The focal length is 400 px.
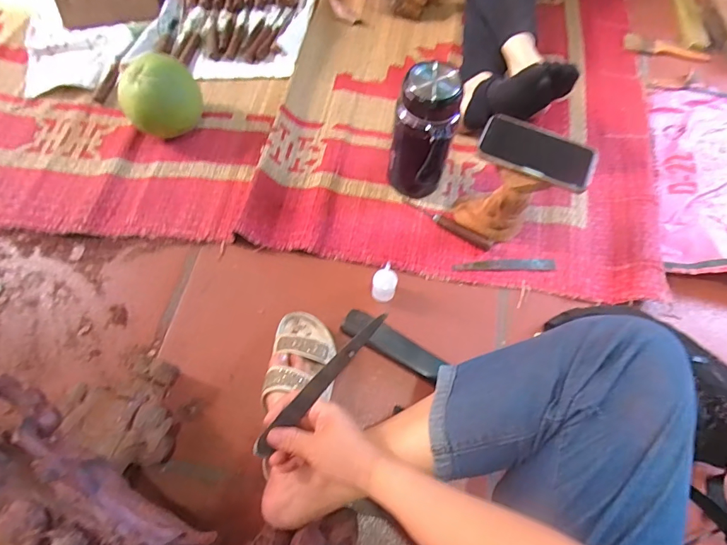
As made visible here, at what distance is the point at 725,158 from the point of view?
763 mm

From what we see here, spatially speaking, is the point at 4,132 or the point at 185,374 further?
the point at 4,132

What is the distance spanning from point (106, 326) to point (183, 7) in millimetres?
723

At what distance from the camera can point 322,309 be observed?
24.66 inches

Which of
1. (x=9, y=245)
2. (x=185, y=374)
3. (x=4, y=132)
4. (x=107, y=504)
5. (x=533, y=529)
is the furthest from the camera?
(x=4, y=132)

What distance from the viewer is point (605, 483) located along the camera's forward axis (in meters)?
0.344

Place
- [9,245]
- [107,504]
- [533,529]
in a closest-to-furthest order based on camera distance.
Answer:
1. [533,529]
2. [107,504]
3. [9,245]

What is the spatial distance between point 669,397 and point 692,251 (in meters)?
0.440

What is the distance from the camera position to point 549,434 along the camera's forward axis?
1.242 feet

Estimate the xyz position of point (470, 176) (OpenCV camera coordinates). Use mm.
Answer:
(200, -178, 749)

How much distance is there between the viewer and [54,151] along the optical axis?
2.438 feet

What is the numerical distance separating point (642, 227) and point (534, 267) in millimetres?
195

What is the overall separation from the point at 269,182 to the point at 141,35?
0.448 metres

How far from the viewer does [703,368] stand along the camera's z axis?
48.5 cm

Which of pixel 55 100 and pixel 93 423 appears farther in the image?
pixel 55 100

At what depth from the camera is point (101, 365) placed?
23.13 inches

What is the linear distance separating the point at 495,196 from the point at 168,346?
54.8 cm

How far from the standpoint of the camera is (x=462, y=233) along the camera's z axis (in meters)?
0.696

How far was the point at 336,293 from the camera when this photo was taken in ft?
2.105

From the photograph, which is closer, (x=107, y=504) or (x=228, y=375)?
(x=107, y=504)

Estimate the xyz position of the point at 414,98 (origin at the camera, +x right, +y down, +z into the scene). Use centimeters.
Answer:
(7.2, -24.4, 56.1)

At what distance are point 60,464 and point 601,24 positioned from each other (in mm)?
1243

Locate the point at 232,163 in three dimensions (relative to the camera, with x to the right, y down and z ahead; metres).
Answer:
(-0.244, -0.203, 0.749)
